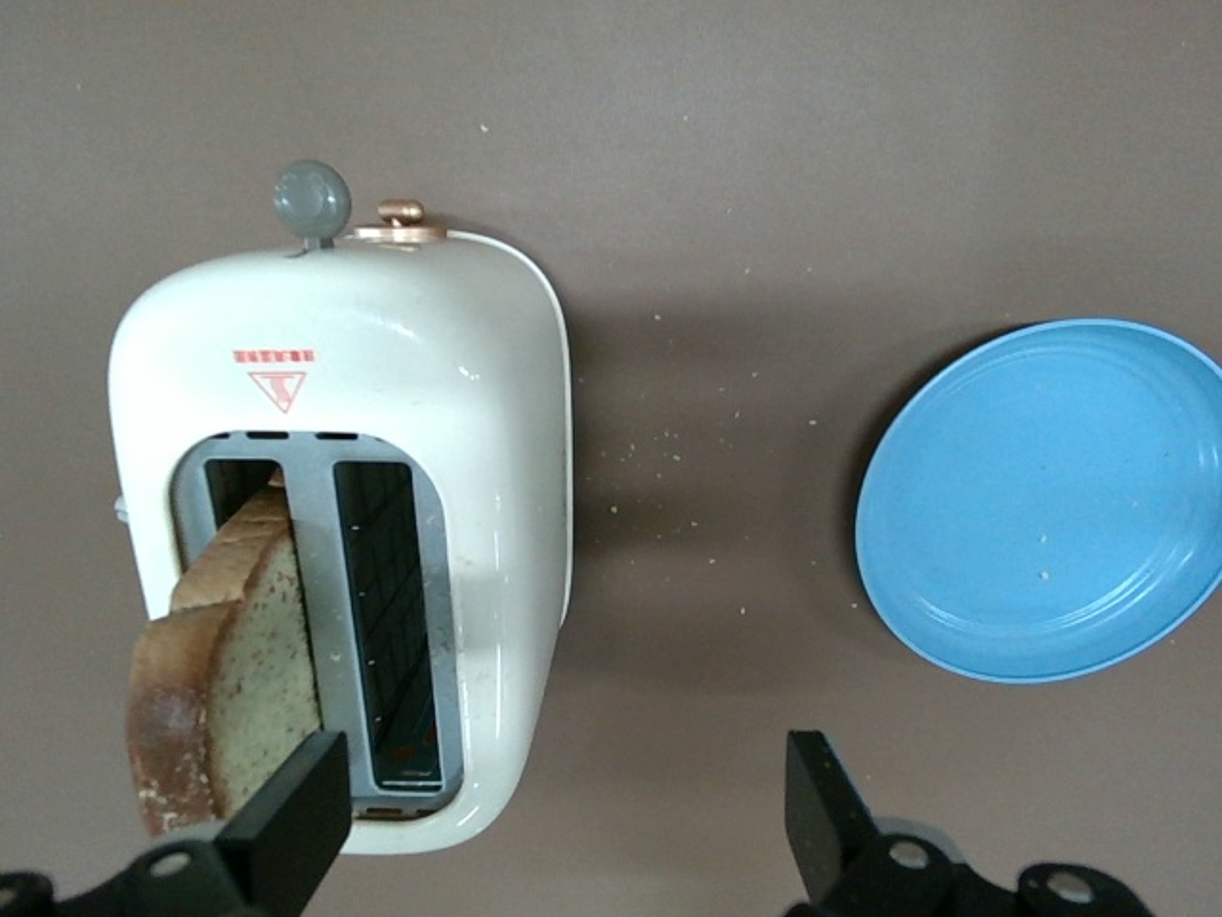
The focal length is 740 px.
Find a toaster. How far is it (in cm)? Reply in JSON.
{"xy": [379, 363], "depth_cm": 21.7}
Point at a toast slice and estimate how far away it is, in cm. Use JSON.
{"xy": [222, 698], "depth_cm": 19.6}
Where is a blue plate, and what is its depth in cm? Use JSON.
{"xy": [1041, 505], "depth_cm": 39.1}
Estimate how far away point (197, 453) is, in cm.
23.1
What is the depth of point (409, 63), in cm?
33.5
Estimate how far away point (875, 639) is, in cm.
42.5
